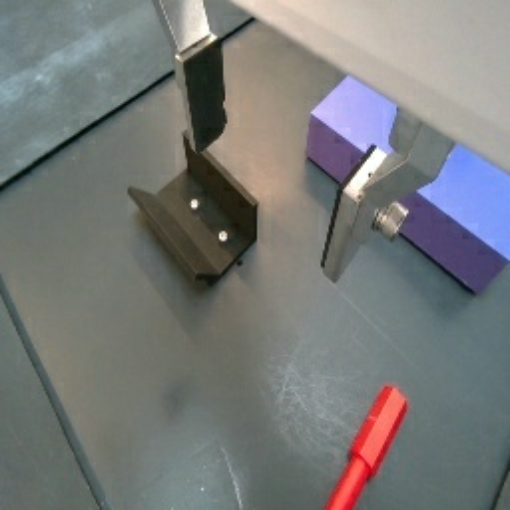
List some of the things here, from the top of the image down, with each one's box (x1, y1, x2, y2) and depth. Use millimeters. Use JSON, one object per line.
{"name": "purple rectangular block", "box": [307, 78, 510, 293], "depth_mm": 300}
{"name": "black metal bracket", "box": [128, 133, 257, 283], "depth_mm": 363}
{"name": "red screwdriver", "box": [327, 386, 408, 510], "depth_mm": 249}

